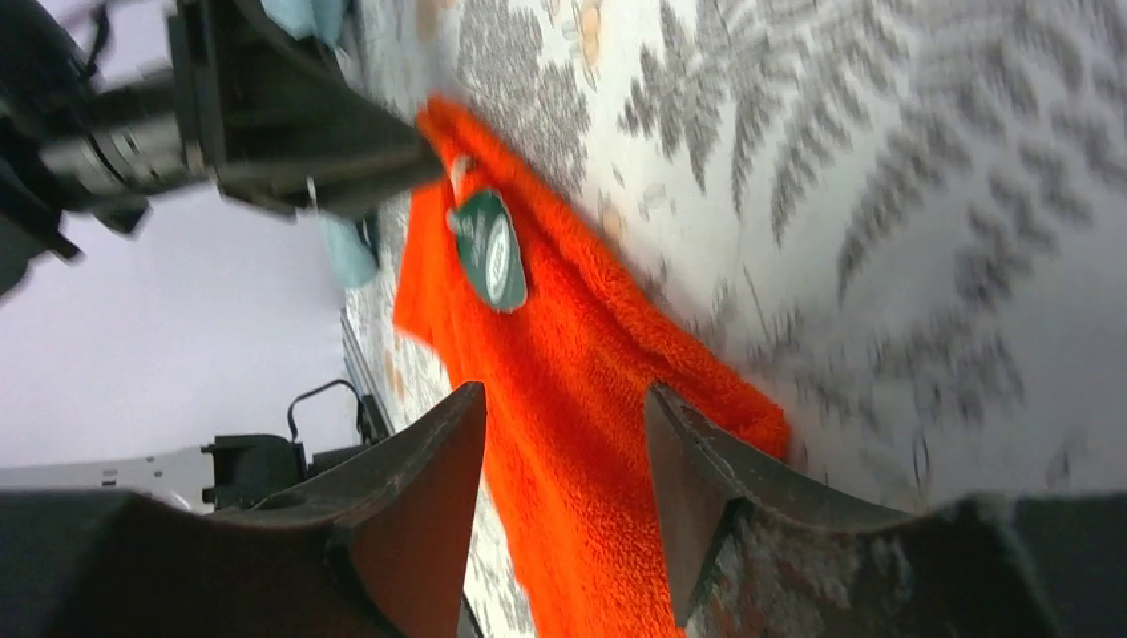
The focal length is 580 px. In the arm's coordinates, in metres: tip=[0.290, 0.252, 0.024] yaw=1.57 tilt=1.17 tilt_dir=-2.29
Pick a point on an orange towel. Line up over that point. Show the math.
Orange towel: pixel (569, 358)
Spot straight below the gripper: (624, 381)
Error right in the picture ≈ -0.028 m
Error up in the picture ≈ 0.000 m
Picture right, in the arm's axes = (cos(yaw), sin(yaw)) = (cos(1.57), sin(1.57)) = (0.001, 1.000)
Picture up, in the arm's axes = (-sin(yaw), cos(yaw)) = (-1.000, 0.001)
Move = error right × picture right + error up × picture up = -0.028 × (0.001, 1.000) + 0.000 × (-1.000, 0.001) = (0.000, -0.028) m
Goal = tip + move = (0.290, 0.252) + (0.000, -0.028) = (0.290, 0.224) m
Distance to move = √(0.000² + (-0.028)²) = 0.028 m
Lined up before the move (within 0.02 m)? 0.028 ≥ 0.02, so no
